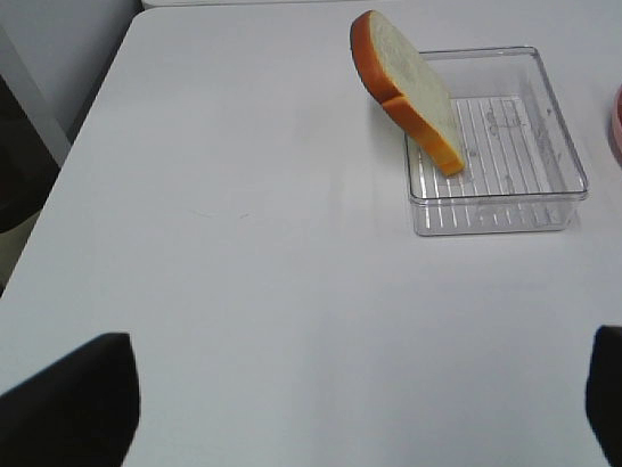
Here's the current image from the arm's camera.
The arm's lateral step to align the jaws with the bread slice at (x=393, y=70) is 3 centimetres to the right.
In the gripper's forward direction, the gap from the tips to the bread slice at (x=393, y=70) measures 35 centimetres.
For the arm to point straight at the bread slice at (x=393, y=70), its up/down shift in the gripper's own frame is 3 centimetres up.
